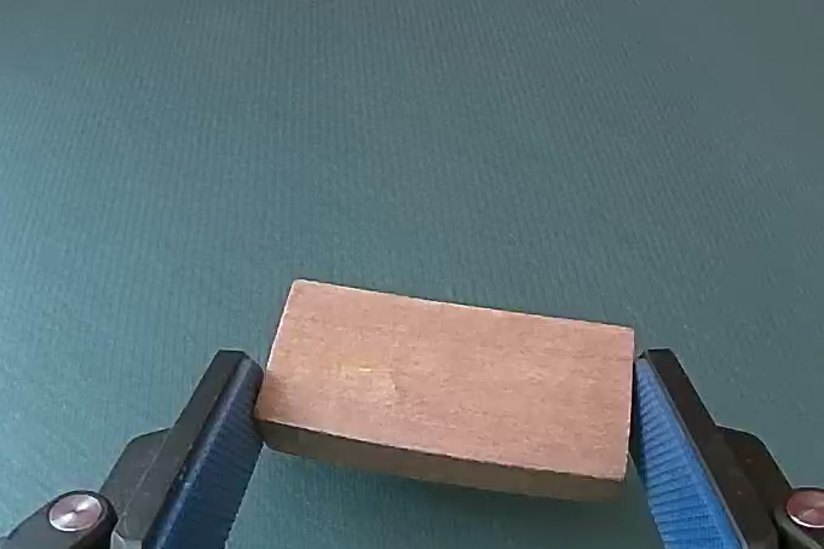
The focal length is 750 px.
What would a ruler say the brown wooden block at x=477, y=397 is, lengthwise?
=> 5.8 cm.
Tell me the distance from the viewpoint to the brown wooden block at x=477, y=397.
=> 11.2 cm.
